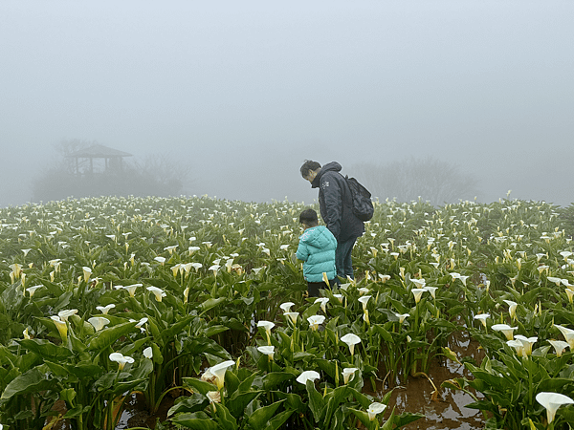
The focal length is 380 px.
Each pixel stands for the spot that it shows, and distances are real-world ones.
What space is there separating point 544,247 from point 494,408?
5.19 metres

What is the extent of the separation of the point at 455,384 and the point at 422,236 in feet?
18.5

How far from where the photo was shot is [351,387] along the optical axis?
7.45ft

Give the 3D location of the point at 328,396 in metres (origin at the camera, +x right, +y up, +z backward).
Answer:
(0.25, -1.07, -2.25)

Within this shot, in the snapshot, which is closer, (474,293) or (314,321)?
(314,321)

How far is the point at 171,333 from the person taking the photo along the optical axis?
112 inches

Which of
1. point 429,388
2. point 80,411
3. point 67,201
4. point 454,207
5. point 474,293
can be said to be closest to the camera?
point 80,411

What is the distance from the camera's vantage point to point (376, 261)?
19.0 ft

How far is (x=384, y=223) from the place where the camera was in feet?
33.2

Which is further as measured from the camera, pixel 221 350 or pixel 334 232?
pixel 334 232

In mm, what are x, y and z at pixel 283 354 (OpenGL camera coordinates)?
(-23, -972, -2660)

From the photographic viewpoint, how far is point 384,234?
845 cm

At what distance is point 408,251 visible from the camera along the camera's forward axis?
659cm

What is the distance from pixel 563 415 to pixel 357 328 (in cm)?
153

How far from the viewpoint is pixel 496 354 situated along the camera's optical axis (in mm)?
3010

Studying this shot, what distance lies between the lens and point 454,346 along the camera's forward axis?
4230 mm

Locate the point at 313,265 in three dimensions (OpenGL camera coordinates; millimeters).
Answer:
(329, -629, -4766)

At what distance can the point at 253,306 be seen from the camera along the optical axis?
407 centimetres

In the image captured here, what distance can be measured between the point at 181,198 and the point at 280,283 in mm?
14845

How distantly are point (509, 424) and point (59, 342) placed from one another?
4342mm

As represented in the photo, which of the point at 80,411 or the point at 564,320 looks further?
the point at 564,320

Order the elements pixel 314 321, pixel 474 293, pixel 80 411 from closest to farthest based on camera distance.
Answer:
1. pixel 80 411
2. pixel 314 321
3. pixel 474 293

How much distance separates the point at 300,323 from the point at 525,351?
5.50 ft
